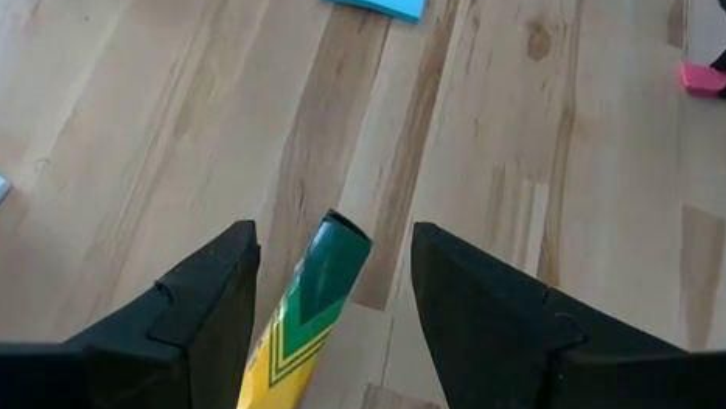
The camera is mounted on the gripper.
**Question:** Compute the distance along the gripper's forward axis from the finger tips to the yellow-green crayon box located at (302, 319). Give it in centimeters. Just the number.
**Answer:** 9.6

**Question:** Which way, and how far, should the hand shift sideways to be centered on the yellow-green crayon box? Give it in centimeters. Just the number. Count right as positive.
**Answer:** -0.8

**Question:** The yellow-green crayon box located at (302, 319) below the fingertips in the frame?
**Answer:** yes

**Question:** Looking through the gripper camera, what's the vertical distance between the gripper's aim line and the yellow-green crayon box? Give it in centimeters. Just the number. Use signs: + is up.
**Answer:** -9.2

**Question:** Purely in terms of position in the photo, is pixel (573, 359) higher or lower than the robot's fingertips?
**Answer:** lower

